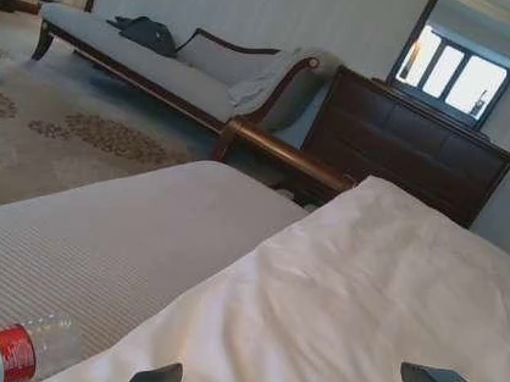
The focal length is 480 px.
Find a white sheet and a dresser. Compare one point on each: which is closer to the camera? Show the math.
White sheet: pixel (375, 283), depth ≈ 77.7 cm
Dresser: pixel (369, 131), depth ≈ 293.2 cm
Depths: 77.7 < 293.2
Answer: white sheet
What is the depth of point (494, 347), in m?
0.749
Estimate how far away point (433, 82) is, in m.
3.130
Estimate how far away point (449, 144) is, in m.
2.817
